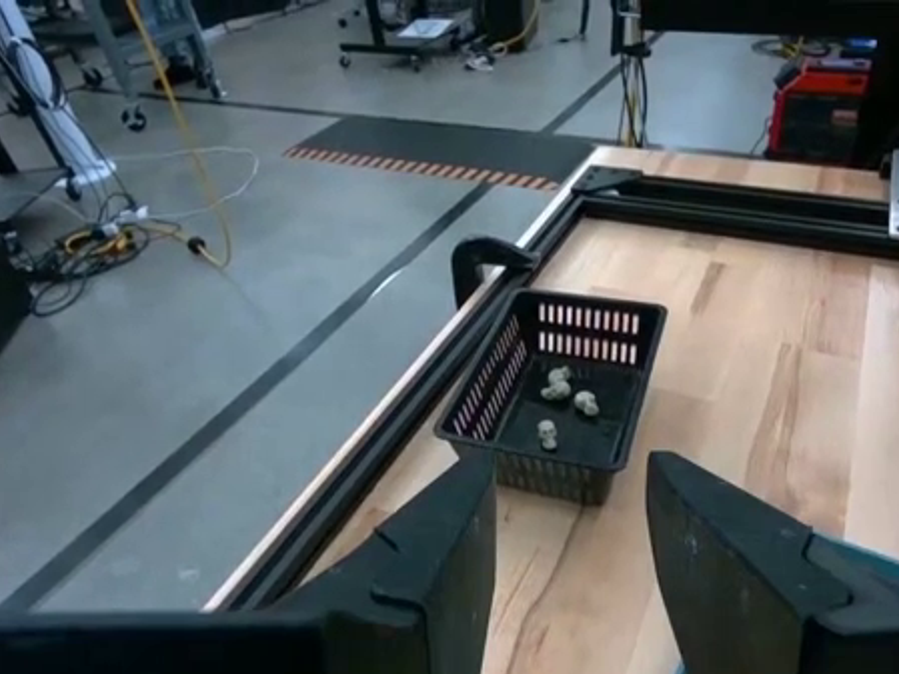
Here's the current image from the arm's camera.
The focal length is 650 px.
forward reach from the fingertips to the black bin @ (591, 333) (inches) = 14.0
the black bin sideways distance from gripper (inches; count right as positive) = 1.7
